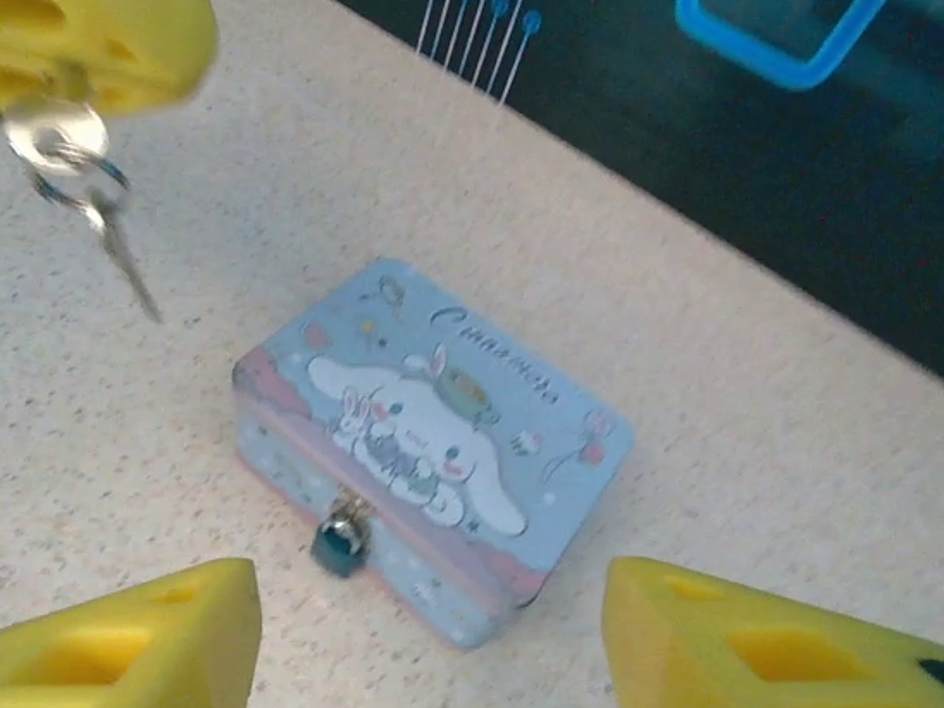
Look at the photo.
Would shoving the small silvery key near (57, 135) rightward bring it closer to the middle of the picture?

Yes

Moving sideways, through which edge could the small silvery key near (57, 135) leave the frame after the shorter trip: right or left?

Left

